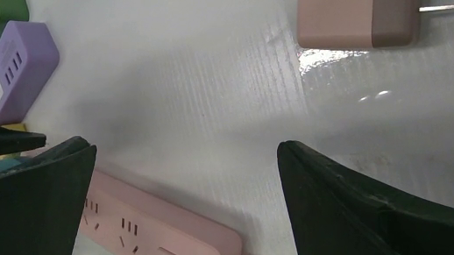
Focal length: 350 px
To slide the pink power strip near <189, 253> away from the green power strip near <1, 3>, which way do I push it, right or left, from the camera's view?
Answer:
right
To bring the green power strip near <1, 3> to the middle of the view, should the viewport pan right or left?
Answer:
left
